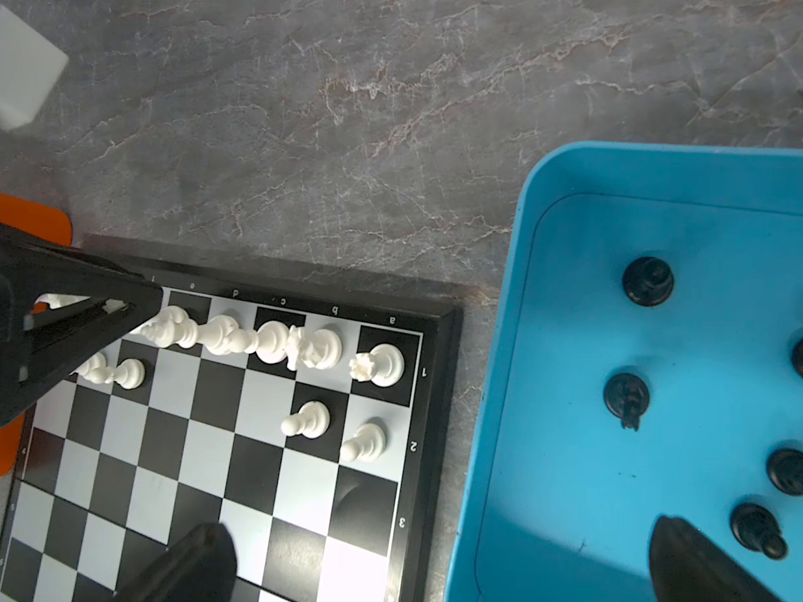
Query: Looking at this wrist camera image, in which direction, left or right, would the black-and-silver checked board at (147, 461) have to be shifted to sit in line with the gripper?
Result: right
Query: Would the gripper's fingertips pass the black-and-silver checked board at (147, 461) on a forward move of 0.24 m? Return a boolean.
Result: true
